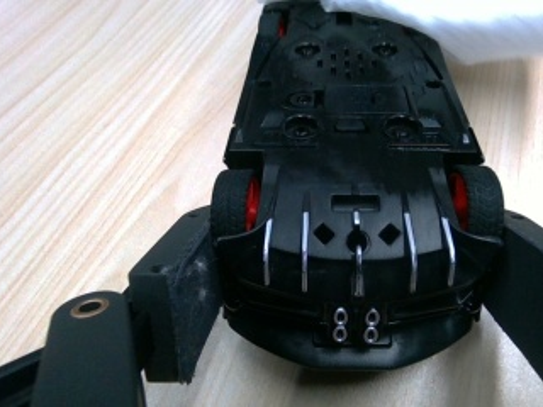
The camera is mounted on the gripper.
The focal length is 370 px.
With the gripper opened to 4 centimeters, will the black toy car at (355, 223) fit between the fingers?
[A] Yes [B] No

B

